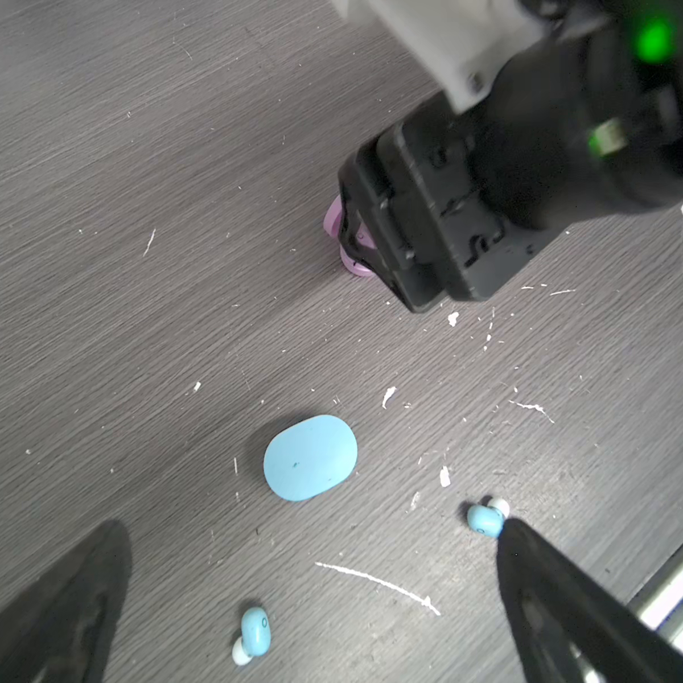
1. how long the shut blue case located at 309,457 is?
roughly 0.058 m
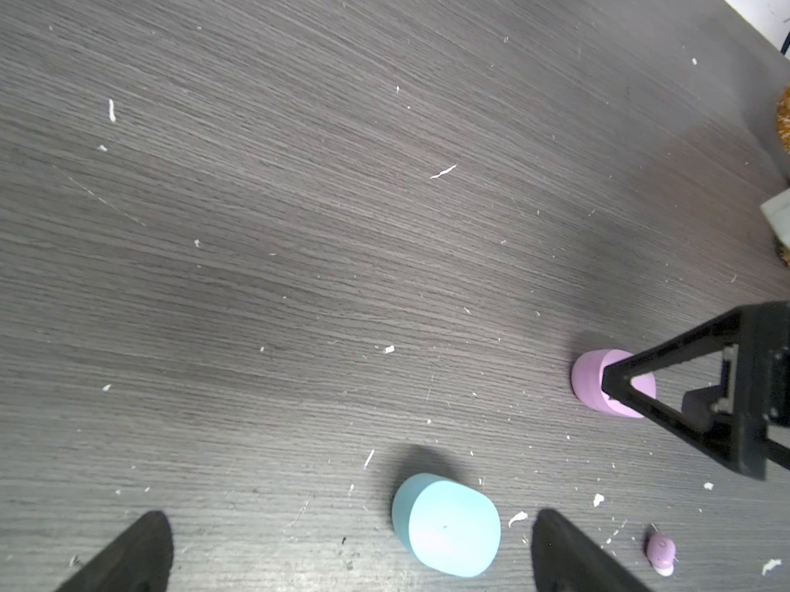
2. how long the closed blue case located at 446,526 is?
roughly 0.061 m
